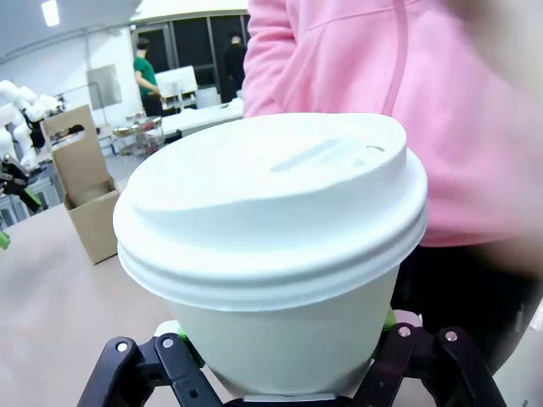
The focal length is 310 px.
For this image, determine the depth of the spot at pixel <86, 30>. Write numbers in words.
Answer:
four hundred forty-eight centimetres
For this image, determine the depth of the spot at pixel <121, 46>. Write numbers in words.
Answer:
five hundred fourteen centimetres
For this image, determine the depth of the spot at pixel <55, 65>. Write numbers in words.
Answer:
four hundred forty-five centimetres
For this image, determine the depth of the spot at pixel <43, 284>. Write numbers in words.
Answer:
thirty-seven centimetres
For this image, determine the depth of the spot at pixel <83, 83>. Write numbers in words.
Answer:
four hundred ninety-four centimetres
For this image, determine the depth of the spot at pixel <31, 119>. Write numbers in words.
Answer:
one hundred sixty-two centimetres
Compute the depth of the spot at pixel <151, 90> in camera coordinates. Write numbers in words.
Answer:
three hundred seventy-six centimetres
